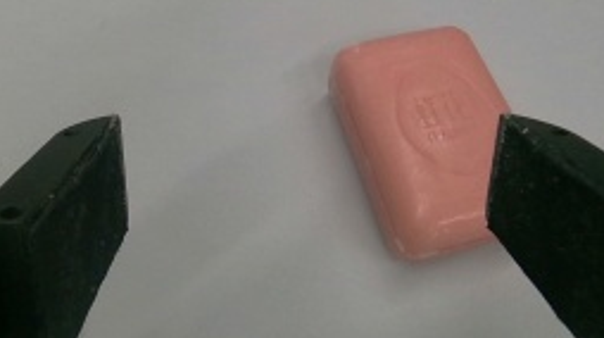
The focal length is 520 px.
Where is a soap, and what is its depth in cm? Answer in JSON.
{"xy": [422, 139], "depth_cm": 16.7}
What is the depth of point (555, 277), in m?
0.081
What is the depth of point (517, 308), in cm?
16.7
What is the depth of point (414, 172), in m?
0.162
